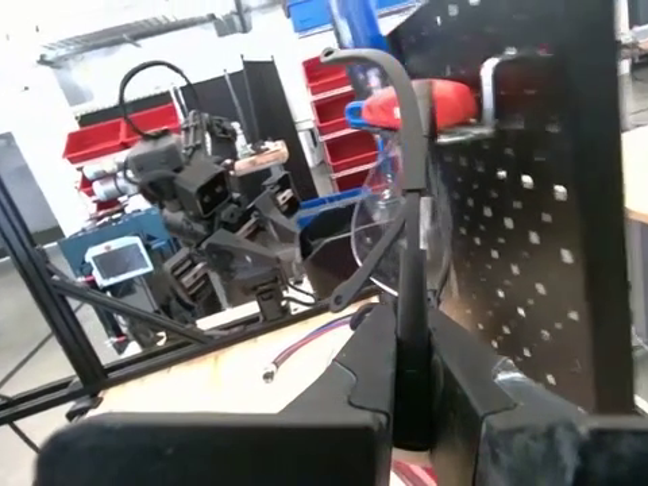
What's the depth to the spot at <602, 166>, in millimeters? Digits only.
135
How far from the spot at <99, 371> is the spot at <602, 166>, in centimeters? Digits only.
95
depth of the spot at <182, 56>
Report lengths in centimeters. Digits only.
460
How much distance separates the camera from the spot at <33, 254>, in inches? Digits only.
31
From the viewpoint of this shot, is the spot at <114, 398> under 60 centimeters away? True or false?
False
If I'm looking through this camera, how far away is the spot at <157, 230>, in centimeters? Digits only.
260
